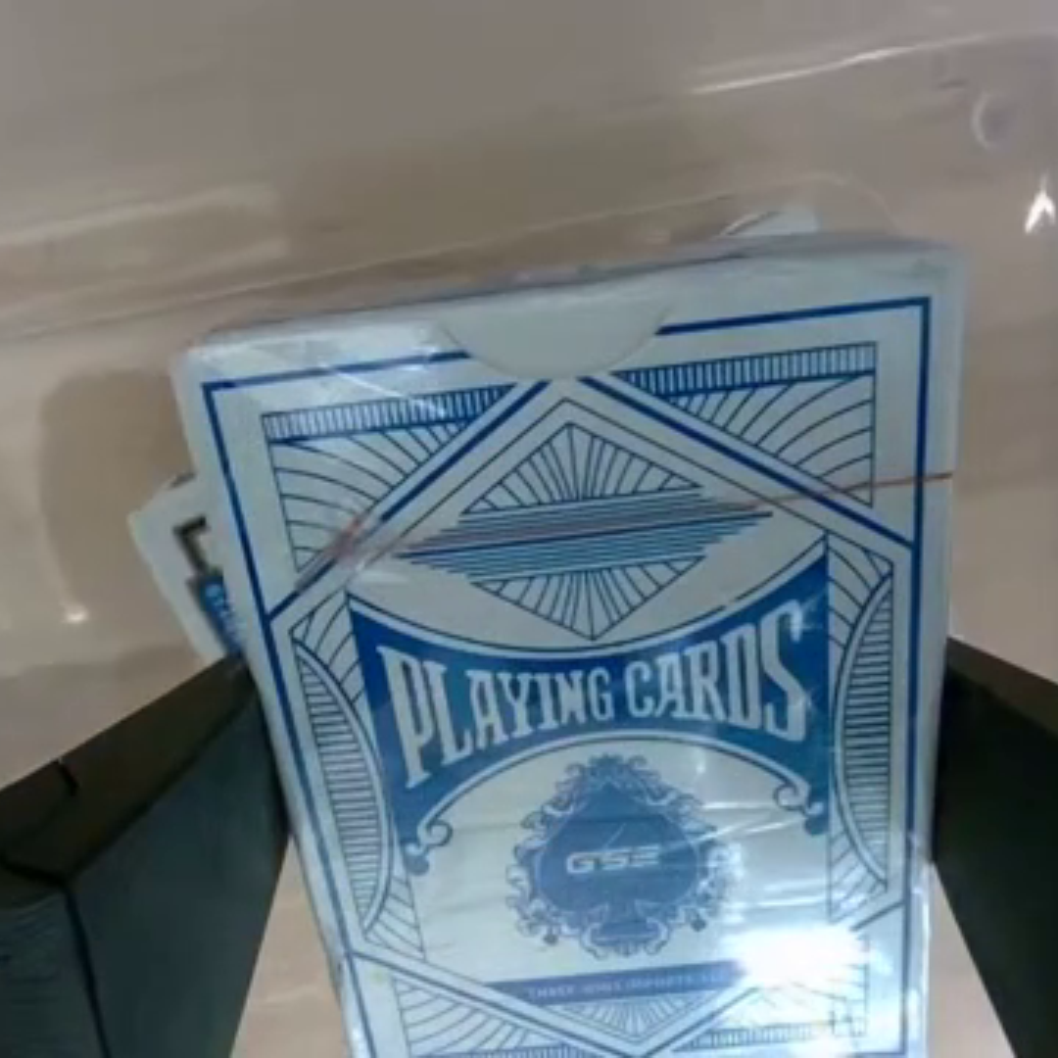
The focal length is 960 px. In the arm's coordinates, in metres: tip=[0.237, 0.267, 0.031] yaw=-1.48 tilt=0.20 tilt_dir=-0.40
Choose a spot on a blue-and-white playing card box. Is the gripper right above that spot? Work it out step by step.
Blue-and-white playing card box: at (583, 498)
Going straight down, the gripper lands at: (615, 684)
Error right in the picture ~ -0.007 m
Error up in the picture ~ 0.025 m
Picture right, in the arm's axes = (cos(yaw), sin(yaw)) = (cos(-1.48), sin(-1.48)) = (0.091, -0.996)
Picture up, in the arm's axes = (-sin(yaw), cos(yaw)) = (0.996, 0.091)
Move = error right * picture right + error up * picture up = -0.007 * (0.091, -0.996) + 0.025 * (0.996, 0.091) = (0.024, 0.009) m
New position = tip + move = (0.237, 0.267) + (0.024, 0.009) = (0.261, 0.276) m
Distance to move = sqrt(0.024**2 + 0.009**2) = 0.026 m
Lined up (within 0.02 m)? 0.026 >= 0.02, so no
